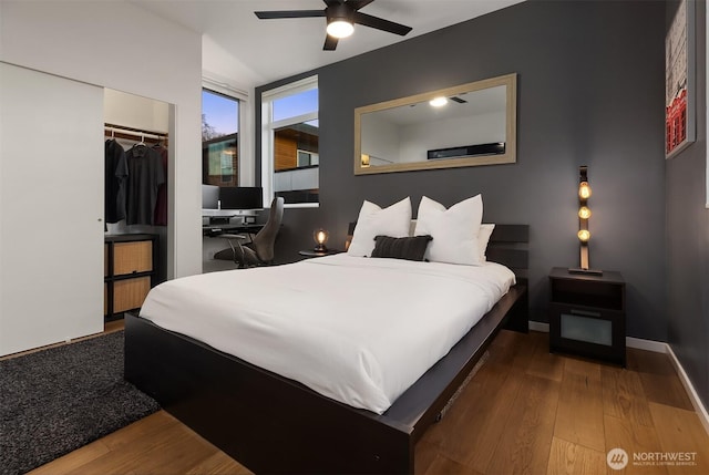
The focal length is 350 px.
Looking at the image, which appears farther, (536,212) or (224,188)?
(224,188)

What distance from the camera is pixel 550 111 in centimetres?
283

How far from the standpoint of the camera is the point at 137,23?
9.96 feet

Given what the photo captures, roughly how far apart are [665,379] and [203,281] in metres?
2.71

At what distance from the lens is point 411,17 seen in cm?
318

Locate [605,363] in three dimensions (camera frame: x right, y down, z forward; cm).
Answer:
(163, 82, 226)

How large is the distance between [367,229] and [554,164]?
1624 millimetres

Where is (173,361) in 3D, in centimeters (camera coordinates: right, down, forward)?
(-83, 57, 159)

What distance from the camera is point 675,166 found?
7.20ft

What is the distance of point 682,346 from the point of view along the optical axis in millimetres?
2020

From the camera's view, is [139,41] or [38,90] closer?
[38,90]

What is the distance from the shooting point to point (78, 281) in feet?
9.01

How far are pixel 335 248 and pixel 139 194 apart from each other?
2151mm

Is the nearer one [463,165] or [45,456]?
[45,456]

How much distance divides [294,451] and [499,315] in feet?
4.37

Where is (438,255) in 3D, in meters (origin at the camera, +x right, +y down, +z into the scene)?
(0.65, 0.14, 2.69)

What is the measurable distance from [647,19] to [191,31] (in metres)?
3.86

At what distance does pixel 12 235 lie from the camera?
2400 millimetres

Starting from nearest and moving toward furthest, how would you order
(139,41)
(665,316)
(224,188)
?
1. (665,316)
2. (139,41)
3. (224,188)

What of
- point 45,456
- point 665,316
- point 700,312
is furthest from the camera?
point 665,316

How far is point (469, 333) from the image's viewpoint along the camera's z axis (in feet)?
5.40

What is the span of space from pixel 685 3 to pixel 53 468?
366 cm

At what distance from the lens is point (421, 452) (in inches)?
55.6
